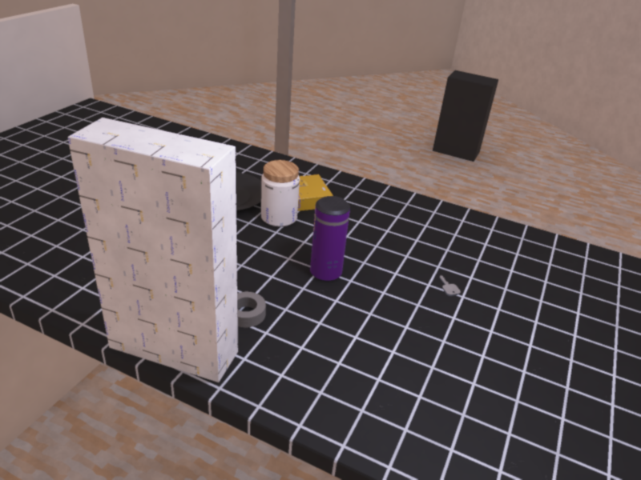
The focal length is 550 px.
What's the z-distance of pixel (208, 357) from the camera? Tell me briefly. Close to 69.2 cm.
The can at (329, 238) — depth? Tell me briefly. Depth: 84.7 cm.
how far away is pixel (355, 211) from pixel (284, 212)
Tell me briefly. About 16.0 cm apart.
